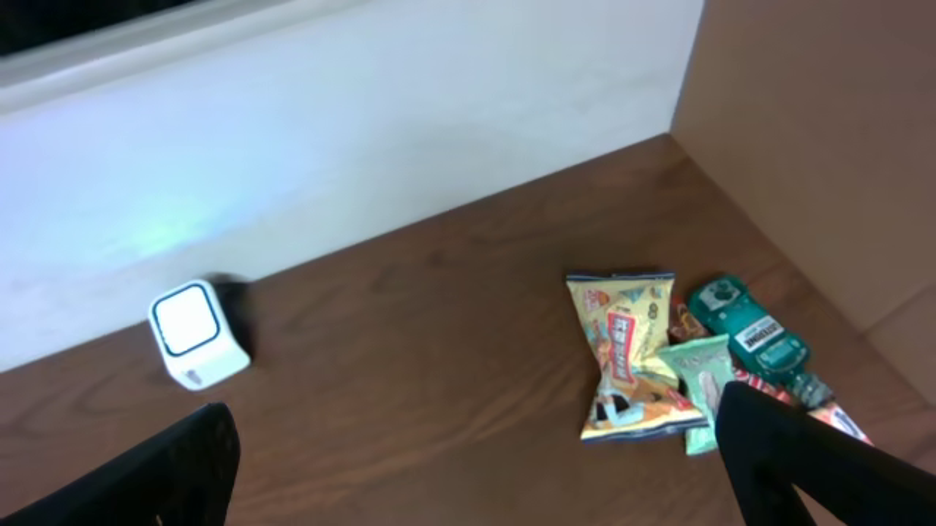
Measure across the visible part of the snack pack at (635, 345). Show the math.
Actual span ≈ 20.0 cm
Edges: (629, 275), (644, 437)
Span in pixels = sqrt((644 - 629)^2 + (437 - 275)^2) = 163 px
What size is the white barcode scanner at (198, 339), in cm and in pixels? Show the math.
Actual span ≈ 13.4 cm
Edges: (174, 290), (219, 380)
Span in pixels = sqrt((219 - 174)^2 + (380 - 290)^2) = 101 px
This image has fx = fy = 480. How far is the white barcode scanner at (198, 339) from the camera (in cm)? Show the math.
Depth = focal length * actual span / span in pixels = 480 * 13.4 / 101 = 63.7 cm
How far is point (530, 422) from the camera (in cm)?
56.9
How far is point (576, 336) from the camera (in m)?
0.622
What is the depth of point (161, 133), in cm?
50.6
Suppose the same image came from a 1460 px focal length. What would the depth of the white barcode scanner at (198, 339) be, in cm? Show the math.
Depth = focal length * actual span / span in pixels = 1460 * 13.4 / 101 = 193.7 cm
